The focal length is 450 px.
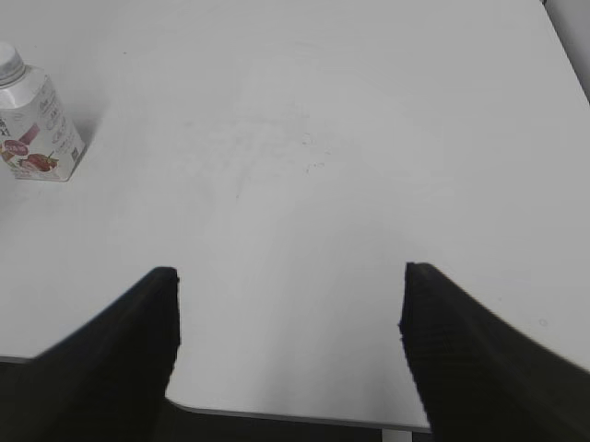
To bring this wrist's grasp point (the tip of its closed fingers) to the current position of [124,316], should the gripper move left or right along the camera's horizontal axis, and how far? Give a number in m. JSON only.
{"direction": "left", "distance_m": 0.033}

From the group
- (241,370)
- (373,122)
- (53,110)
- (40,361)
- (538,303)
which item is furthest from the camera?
(373,122)

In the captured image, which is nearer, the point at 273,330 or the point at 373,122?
the point at 273,330

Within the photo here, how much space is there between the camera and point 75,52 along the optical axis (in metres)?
0.571

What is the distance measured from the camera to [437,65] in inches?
21.72

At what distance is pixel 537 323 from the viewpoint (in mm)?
356

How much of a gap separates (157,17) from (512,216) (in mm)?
509

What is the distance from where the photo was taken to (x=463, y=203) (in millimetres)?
427

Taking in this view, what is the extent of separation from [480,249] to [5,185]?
45.0 cm

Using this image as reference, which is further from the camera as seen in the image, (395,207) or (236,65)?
(236,65)

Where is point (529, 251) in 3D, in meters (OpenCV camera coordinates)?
(0.202, 0.041, 0.395)

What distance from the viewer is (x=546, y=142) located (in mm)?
473

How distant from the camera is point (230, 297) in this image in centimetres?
37.0

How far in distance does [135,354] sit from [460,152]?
43.3 cm

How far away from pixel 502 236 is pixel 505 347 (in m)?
0.357

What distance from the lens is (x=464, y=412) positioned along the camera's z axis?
0.281 ft

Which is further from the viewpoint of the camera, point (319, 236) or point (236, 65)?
point (236, 65)

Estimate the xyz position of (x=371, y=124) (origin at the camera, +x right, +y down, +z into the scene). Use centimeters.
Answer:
(8.0, -8.7, 49.1)

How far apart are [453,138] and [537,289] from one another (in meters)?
0.177

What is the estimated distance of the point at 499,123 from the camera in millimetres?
491

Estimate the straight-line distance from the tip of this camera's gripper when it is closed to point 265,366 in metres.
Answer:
0.237

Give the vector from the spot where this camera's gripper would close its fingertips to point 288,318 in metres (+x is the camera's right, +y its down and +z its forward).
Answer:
(-0.006, 0.065, 0.238)

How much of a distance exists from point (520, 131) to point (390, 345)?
0.934 ft

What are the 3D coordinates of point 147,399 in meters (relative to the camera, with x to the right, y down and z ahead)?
(-0.032, 0.042, 0.098)

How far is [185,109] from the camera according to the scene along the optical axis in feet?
1.668

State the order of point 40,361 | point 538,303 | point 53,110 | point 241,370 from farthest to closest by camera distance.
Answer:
point 53,110 > point 538,303 > point 241,370 > point 40,361

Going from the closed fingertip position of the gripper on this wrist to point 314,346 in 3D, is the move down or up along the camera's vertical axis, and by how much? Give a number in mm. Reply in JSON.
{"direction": "down", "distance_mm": 83}
